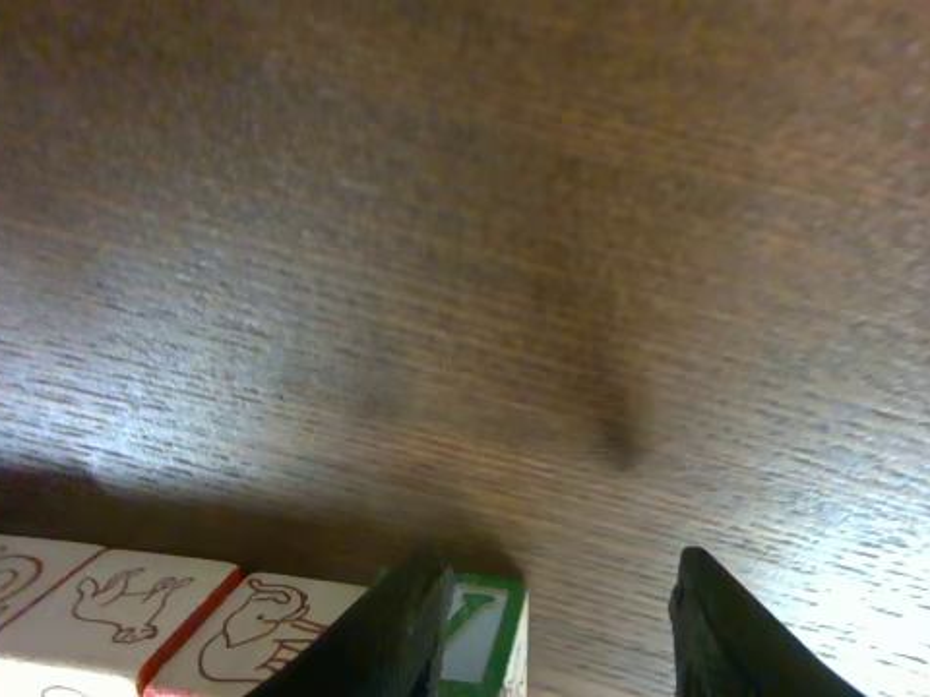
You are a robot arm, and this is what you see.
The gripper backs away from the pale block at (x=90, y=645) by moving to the right.
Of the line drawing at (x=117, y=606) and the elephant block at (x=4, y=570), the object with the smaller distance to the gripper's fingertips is the line drawing.
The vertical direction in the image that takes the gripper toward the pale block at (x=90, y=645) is down.
